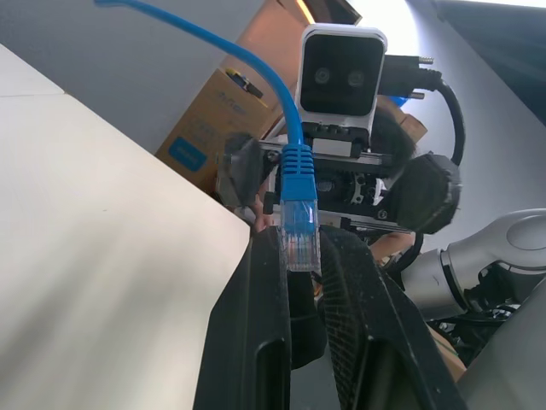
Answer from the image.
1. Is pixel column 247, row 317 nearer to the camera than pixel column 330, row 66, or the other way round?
That would be pixel column 247, row 317.
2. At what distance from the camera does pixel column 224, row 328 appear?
0.062 m.
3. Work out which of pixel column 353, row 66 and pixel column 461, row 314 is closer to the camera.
Going with pixel column 353, row 66.
